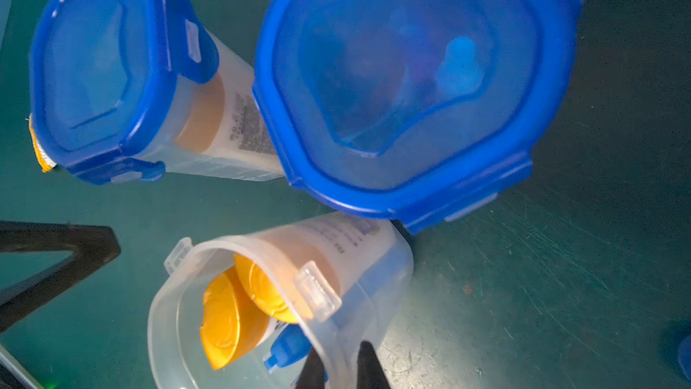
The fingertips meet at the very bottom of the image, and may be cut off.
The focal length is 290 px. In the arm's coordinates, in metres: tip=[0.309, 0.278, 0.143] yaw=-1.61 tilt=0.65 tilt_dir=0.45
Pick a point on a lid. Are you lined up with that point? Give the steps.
Lid: at (414, 59)
Going straight down, the gripper lands at: (336, 365)
Offset right in the image ~ 0.027 m
Offset up in the image ~ 0.086 m
Image right, in the arm's axes = (cos(yaw), sin(yaw)) = (cos(-1.61), sin(-1.61)) = (-0.039, -0.999)
Image up, in the arm's axes = (-sin(yaw), cos(yaw)) = (0.999, -0.039)
Move = offset right * image right + offset up * image up = 0.027 * (-0.039, -0.999) + 0.086 * (0.999, -0.039) = (0.085, -0.030) m
New position = tip + move = (0.309, 0.278) + (0.085, -0.030) = (0.394, 0.248) m
Length of the move = sqrt(0.085**2 + (-0.030)**2) = 0.090 m
Lined up (within 0.02 m)? 0.090 >= 0.02, so no
